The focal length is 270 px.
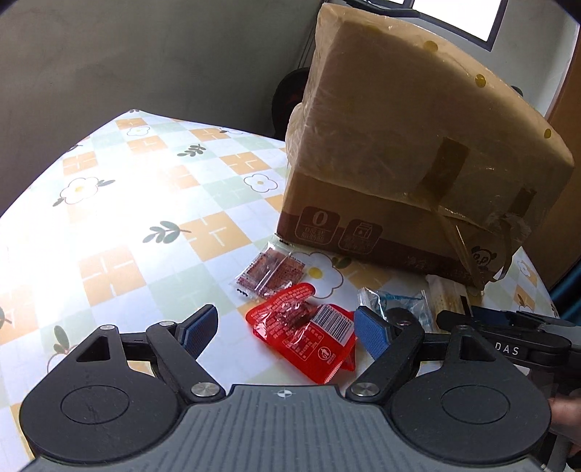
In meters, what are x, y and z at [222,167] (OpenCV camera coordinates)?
(-0.090, -0.102, 0.349)

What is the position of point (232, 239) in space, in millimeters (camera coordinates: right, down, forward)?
(-55, -4, 265)

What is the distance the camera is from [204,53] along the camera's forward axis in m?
0.896

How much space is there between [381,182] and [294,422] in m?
0.200

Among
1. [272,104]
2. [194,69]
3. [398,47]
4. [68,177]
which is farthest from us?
[272,104]

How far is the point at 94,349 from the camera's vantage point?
0.240 feet

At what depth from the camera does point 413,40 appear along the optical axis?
0.131m

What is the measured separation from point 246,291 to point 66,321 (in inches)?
6.31

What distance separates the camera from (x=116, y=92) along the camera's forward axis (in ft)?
2.404

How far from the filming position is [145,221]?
25.2cm

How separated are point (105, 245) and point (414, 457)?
272 mm

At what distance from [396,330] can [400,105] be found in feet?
0.504

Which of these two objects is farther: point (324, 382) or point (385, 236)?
point (385, 236)

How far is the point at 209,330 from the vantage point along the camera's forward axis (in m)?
0.121

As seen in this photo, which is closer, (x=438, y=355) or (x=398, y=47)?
(x=438, y=355)

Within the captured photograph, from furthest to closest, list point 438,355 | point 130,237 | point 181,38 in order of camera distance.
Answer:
point 181,38, point 130,237, point 438,355

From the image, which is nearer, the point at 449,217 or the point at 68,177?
the point at 449,217

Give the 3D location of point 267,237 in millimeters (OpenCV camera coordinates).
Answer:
(-21, -6, 278)

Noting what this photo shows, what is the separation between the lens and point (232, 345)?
0.190 metres

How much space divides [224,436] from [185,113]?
49.22 inches

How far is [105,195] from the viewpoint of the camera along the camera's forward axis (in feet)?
0.854

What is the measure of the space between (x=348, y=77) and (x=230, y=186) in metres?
0.205

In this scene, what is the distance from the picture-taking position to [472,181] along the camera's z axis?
0.643 ft
